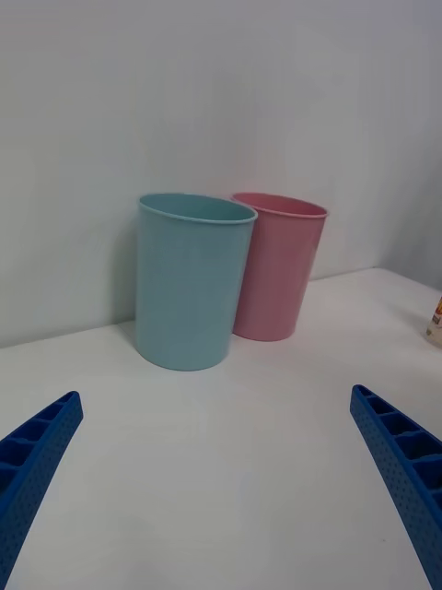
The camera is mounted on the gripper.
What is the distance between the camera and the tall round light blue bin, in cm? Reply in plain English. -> From the viewpoint of this photo, the tall round light blue bin is 44.8 cm away.
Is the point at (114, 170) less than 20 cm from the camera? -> No.
